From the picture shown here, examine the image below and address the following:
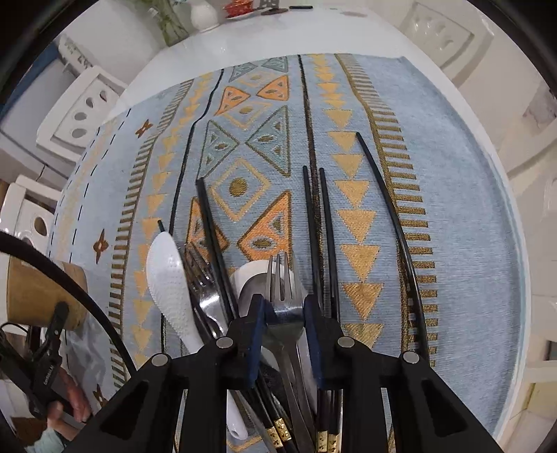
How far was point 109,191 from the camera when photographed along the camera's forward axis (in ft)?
0.728

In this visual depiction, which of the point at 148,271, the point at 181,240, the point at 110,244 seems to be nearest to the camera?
the point at 148,271

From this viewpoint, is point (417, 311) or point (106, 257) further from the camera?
point (106, 257)

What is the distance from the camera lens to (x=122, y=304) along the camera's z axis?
0.562 feet

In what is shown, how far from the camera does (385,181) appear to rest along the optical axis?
152 millimetres

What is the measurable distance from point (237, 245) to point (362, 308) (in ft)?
0.335

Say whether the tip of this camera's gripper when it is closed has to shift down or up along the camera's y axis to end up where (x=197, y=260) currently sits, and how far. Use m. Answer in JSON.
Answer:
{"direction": "up", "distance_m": 0.026}

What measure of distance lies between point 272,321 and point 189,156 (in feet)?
0.606

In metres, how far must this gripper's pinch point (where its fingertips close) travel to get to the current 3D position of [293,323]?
0.014

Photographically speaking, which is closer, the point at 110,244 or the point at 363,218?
the point at 363,218

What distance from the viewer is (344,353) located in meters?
0.072

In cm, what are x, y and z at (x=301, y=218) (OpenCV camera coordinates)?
(1.6, -2.2, 15.9)

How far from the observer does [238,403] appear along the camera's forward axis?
0.126 m

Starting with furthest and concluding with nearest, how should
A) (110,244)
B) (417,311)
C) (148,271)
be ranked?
(110,244) → (148,271) → (417,311)

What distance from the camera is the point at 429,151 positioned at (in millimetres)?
150

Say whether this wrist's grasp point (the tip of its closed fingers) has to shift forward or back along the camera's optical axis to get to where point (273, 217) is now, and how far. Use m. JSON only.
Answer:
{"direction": "forward", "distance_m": 0.033}

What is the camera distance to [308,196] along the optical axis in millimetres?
161

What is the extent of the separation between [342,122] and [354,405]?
0.681ft

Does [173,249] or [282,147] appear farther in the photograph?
[282,147]

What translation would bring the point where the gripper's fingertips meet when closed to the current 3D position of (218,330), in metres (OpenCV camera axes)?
(-0.045, 0.022, 0.010)

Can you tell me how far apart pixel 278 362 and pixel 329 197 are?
0.406 feet

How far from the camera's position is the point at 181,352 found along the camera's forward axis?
0.149 metres

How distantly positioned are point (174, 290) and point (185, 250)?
0.046m

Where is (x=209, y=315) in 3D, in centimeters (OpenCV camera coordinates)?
(-5.0, 4.8, 14.3)

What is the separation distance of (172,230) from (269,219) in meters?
0.092

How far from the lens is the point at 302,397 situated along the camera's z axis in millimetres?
117

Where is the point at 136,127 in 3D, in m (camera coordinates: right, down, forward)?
(-0.247, -0.208, 0.266)
